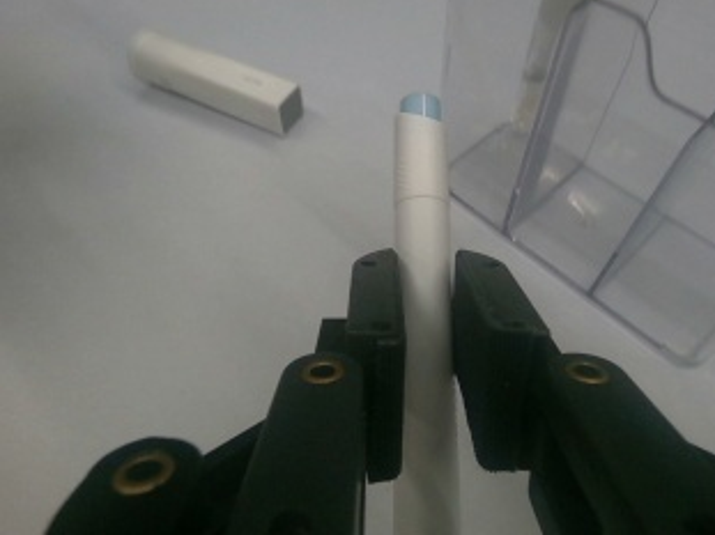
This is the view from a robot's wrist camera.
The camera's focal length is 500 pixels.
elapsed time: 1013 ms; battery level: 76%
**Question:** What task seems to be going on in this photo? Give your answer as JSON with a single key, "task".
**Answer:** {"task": "gripping a white pen-like object"}

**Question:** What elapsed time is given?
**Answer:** 1013 ms

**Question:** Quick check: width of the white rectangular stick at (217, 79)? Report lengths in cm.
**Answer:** 2.5

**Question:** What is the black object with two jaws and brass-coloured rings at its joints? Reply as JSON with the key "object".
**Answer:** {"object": "robot gripper"}

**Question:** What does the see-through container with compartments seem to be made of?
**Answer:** Clear plastic

